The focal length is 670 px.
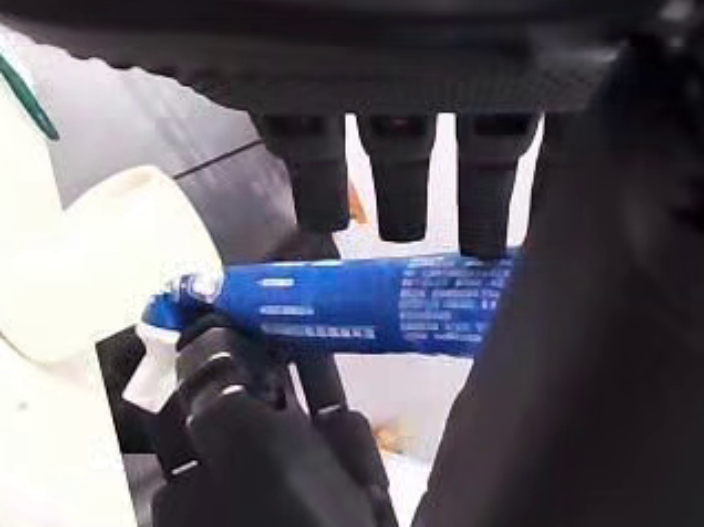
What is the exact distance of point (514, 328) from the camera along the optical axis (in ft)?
0.232

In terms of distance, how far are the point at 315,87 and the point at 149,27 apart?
1.7cm

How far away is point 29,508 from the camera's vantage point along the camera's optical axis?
36.6 centimetres

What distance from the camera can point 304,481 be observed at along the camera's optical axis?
0.219 m

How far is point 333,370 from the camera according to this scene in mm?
266

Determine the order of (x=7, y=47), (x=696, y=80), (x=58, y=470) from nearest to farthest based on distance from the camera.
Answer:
(x=696, y=80), (x=58, y=470), (x=7, y=47)

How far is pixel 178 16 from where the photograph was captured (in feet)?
0.182

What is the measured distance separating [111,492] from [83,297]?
5.13 inches

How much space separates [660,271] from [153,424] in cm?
23.3

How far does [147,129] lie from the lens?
79.2 centimetres

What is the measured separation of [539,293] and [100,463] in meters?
0.448

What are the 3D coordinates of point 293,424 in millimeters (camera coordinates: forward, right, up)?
(227, -18, -53)

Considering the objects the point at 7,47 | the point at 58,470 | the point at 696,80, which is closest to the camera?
the point at 696,80

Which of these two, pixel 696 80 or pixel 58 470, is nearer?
pixel 696 80

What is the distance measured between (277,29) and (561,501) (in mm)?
54

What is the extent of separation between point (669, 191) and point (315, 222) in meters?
0.125

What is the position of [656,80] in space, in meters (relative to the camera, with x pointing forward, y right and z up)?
(0.052, 0.025, 0.015)

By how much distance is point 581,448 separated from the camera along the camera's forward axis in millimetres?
64

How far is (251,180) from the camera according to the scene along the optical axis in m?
0.905

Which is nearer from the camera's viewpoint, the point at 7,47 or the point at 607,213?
the point at 607,213

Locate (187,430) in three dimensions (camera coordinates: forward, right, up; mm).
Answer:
(232, -53, -55)

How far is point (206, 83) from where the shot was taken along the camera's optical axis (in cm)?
7.3
